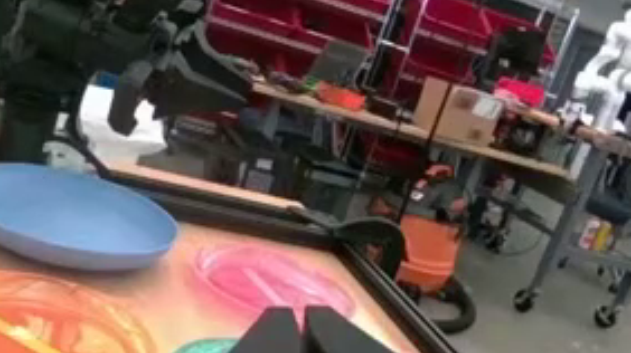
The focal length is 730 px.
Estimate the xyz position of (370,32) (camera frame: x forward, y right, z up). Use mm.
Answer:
(4867, 336, 937)

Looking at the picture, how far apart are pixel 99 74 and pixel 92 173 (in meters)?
0.184

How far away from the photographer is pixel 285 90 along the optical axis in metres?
3.348

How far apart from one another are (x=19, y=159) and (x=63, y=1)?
17.6cm

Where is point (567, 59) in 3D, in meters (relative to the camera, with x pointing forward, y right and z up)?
(5.906, 1.906, 0.895)

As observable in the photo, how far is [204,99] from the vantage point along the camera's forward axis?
62.6 centimetres

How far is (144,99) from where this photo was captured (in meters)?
0.597

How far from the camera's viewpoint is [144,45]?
60.4cm

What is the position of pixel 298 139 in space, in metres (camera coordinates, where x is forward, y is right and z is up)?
(3.551, -0.095, 0.175)

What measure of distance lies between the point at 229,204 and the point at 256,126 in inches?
109.21

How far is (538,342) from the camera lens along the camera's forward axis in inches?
138.35

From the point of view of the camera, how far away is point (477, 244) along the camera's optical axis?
4.894 meters

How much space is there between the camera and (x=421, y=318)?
685 mm

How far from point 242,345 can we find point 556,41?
6.119 metres

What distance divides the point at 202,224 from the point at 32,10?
29.1 centimetres

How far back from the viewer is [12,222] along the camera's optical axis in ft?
1.928

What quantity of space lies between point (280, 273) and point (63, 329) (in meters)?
0.271

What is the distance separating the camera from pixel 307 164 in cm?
320.0
